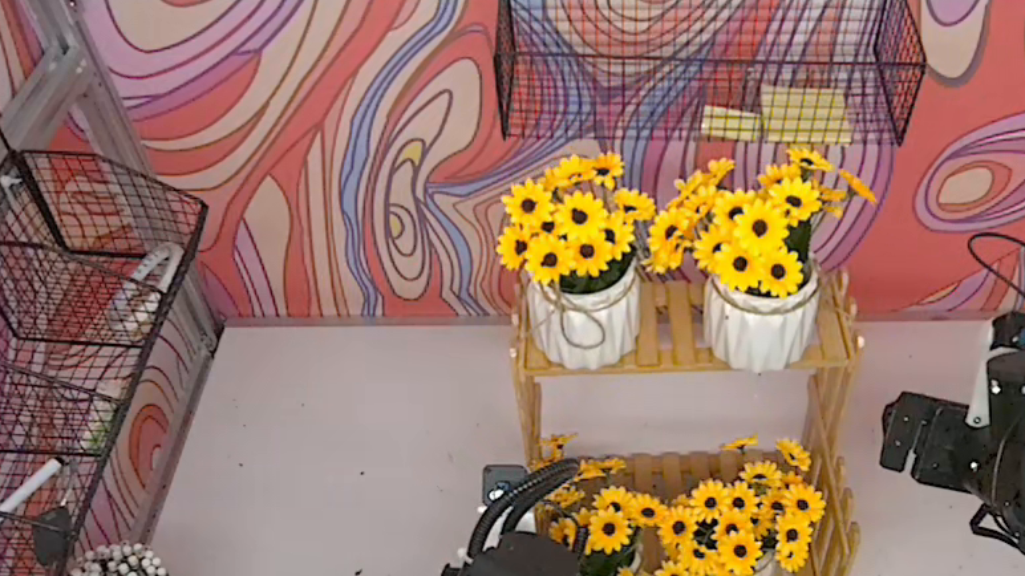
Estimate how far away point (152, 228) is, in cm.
89.3
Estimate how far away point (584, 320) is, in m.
0.76
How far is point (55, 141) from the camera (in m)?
0.89
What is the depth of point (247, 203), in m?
1.13
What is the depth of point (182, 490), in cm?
108.5
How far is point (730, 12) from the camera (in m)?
0.98
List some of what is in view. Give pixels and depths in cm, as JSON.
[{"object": "yellow sticky notes pad", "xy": [821, 116], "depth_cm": 84.7}]
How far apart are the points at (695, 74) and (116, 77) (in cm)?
59.7
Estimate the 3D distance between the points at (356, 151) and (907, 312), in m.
0.71
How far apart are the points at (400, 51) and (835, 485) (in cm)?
61.8
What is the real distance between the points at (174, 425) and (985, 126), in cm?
100.2
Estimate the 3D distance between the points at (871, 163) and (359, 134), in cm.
57.6
